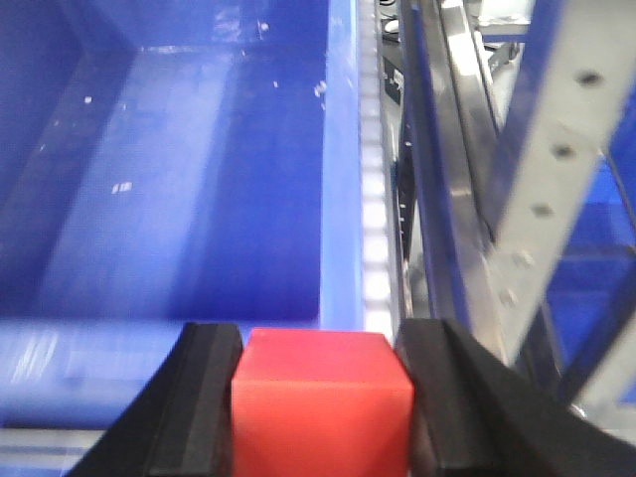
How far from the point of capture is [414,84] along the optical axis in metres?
0.587

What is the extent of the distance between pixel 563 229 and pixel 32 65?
53.0cm

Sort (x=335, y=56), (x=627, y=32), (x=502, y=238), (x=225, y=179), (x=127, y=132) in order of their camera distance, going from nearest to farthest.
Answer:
(x=627, y=32) < (x=335, y=56) < (x=502, y=238) < (x=225, y=179) < (x=127, y=132)

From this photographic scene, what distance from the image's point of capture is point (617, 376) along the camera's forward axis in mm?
447

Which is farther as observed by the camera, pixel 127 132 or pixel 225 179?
pixel 127 132

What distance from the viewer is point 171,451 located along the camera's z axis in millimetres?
74

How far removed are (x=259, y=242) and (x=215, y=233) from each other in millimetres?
43

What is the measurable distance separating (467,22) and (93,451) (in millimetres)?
650

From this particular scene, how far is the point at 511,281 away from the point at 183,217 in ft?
0.959

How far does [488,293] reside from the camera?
14.59 inches

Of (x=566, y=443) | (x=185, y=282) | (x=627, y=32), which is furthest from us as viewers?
(x=185, y=282)

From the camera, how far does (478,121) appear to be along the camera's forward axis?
494 mm

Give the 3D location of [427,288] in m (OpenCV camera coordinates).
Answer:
(0.097, 0.058, 0.432)

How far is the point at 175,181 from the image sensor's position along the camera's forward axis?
483 millimetres

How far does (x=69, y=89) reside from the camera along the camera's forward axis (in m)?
0.572

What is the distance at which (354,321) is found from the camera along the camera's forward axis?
0.683ft

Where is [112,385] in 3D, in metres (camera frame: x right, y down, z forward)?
(-0.095, 0.076, 0.231)

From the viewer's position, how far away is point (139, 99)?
0.558 m

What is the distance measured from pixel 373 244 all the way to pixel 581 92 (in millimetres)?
173

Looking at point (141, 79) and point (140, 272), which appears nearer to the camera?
point (140, 272)

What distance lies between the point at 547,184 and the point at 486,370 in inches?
10.84

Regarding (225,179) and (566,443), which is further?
(225,179)

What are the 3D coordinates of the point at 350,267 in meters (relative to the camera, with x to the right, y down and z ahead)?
(0.015, 0.021, 0.222)
